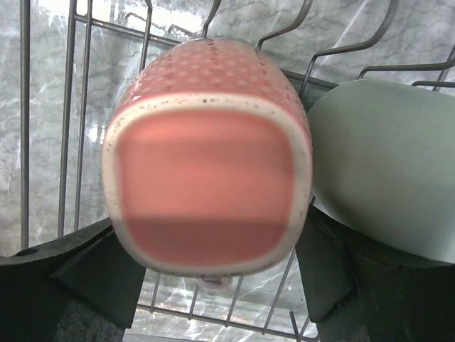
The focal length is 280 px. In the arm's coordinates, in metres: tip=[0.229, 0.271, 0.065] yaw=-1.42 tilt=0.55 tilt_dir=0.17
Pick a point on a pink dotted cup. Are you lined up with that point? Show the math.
Pink dotted cup: at (206, 164)
Where the gripper would land: (227, 170)
Gap right in the picture ≈ 0.002 m
Gap up in the picture ≈ 0.044 m
Picture right, in the arm's axes = (cos(yaw), sin(yaw)) = (cos(-1.42), sin(-1.42)) = (0.150, -0.989)
Picture up, in the arm's axes = (-sin(yaw), cos(yaw)) = (0.989, 0.150)
Move = gap right × picture right + gap up × picture up = 0.002 × (0.150, -0.989) + 0.044 × (0.989, 0.150) = (0.044, 0.005) m
Target = tip + move = (0.229, 0.271) + (0.044, 0.005) = (0.273, 0.276) m
Distance to move = √(0.044² + 0.005²) = 0.044 m
Lined up (within 0.02 m)? 0.044 ≥ 0.02, so no
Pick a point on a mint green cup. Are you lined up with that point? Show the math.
Mint green cup: at (384, 164)
Where the gripper would land: (227, 170)
Gap right in the picture ≈ 0.058 m
Gap up in the picture ≈ 0.037 m
Picture right, in the arm's axes = (cos(yaw), sin(yaw)) = (cos(-1.42), sin(-1.42)) = (0.150, -0.989)
Picture up, in the arm's axes = (-sin(yaw), cos(yaw)) = (0.989, 0.150)
Move = gap right × picture right + gap up × picture up = 0.058 × (0.150, -0.989) + 0.037 × (0.989, 0.150) = (0.045, -0.052) m
Target = tip + move = (0.229, 0.271) + (0.045, -0.052) = (0.274, 0.219) m
Distance to move = √(0.045² + (-0.052)²) = 0.069 m
Lined up (within 0.02 m)? 0.069 ≥ 0.02, so no
